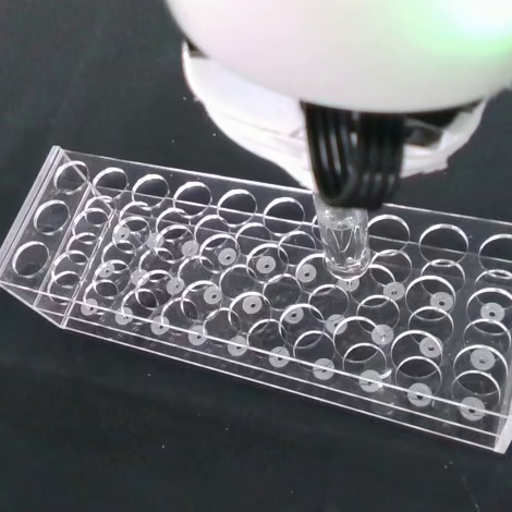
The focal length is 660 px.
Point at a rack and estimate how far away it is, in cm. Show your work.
Position in the image: (282, 305)
Edge pixels: (249, 380), (284, 186)
Apparent size = sqrt((284 - 249)**2 + (380 - 186)**2) = 197 px
True size ~ 10.1 cm
Distance from the camera = focal length * true size / apparent size = 660 * 10.1 / 197 = 33.8 cm
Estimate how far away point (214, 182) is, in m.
0.346
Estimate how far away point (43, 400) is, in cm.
35.5
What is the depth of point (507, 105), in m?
0.365
